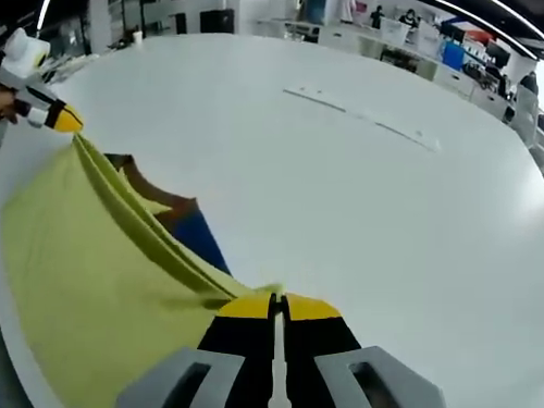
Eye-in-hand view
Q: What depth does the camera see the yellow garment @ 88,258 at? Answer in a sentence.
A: In this image, the depth of the yellow garment @ 88,258 is roughly 15.3 cm.
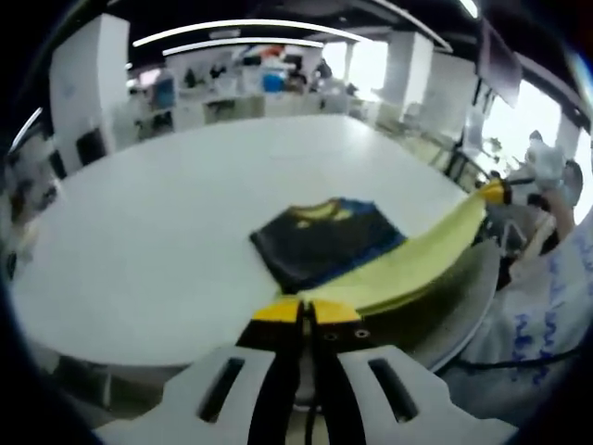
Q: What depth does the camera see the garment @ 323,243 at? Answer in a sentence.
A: In this image, the depth of the garment @ 323,243 is roughly 41.1 cm.
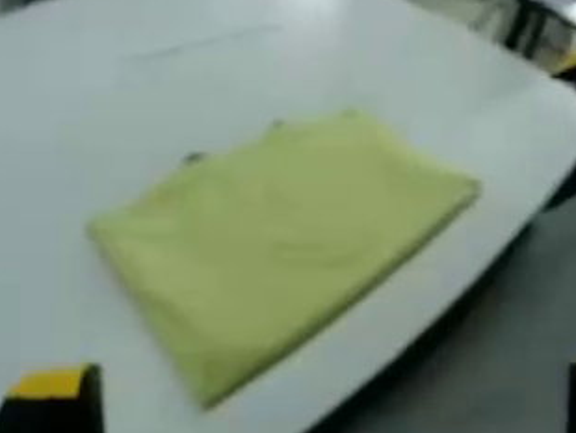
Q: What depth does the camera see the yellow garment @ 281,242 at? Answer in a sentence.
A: In this image, the depth of the yellow garment @ 281,242 is roughly 35.4 cm.
